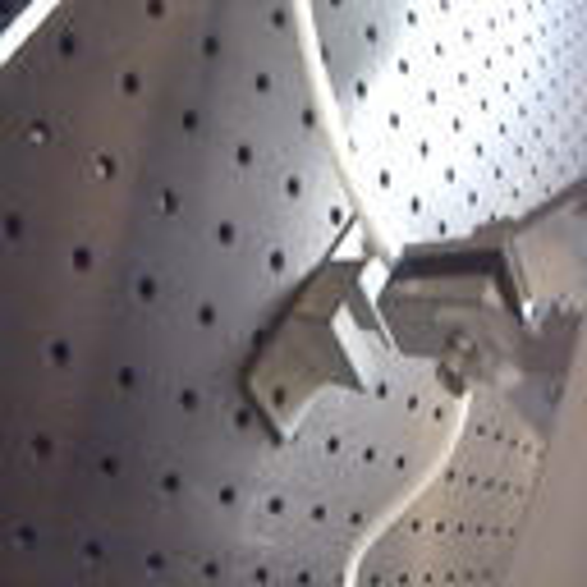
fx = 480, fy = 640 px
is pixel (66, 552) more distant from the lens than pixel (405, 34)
No
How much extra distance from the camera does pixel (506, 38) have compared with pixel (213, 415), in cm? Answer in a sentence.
From the camera, pixel (506, 38) is more distant than pixel (213, 415) by 12.1 centimetres.
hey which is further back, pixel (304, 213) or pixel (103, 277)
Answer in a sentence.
Comparing how far pixel (304, 213) and pixel (103, 277) are from the camera, the farther is pixel (304, 213).
